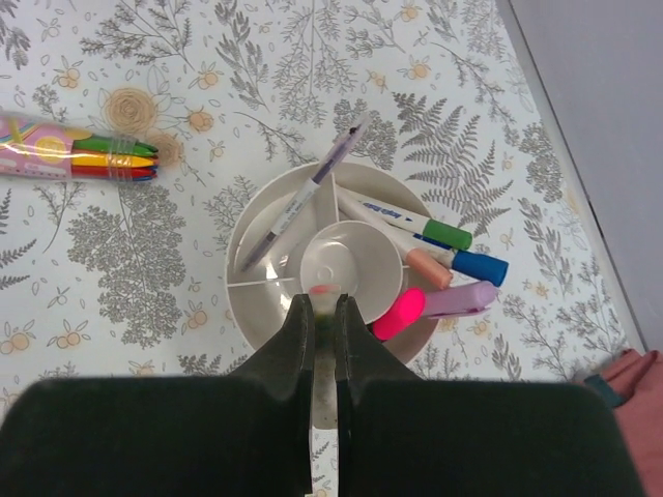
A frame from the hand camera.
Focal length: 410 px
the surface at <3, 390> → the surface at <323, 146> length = 31.6 cm.
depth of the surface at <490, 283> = 24.2 cm.
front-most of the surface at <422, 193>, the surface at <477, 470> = The surface at <477, 470>.
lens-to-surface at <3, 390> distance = 30.1 cm.
